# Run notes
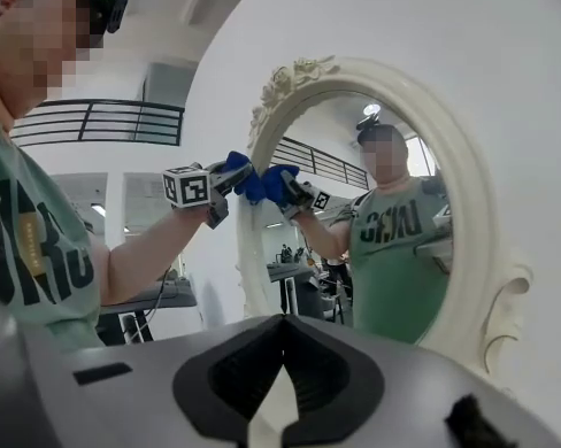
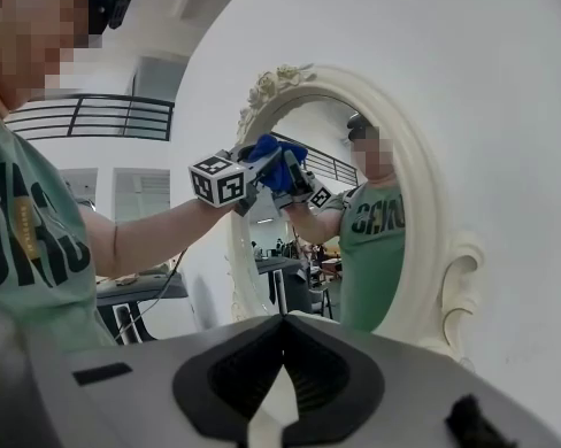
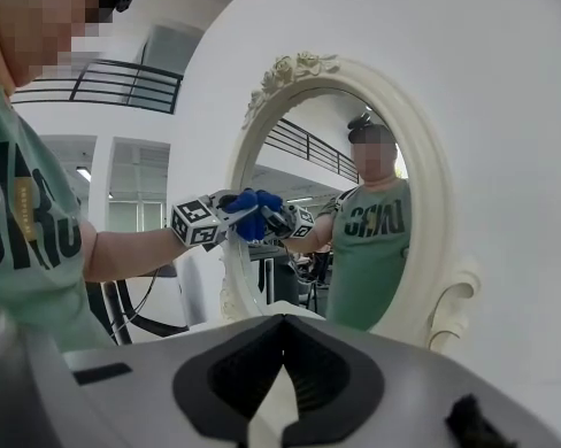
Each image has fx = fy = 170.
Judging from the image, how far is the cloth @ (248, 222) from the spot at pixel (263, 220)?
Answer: 0.039 metres
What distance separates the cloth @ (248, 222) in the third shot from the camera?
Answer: 0.437 metres
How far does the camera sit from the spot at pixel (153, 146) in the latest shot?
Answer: 2.004 metres
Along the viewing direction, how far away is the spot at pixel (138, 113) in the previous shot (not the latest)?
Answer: 2.080 metres
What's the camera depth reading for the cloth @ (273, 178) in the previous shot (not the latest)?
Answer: 0.398 metres
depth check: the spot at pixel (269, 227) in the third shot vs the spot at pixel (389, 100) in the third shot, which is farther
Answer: the spot at pixel (269, 227) in the third shot
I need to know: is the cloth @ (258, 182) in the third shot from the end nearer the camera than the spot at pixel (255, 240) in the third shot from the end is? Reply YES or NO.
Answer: YES
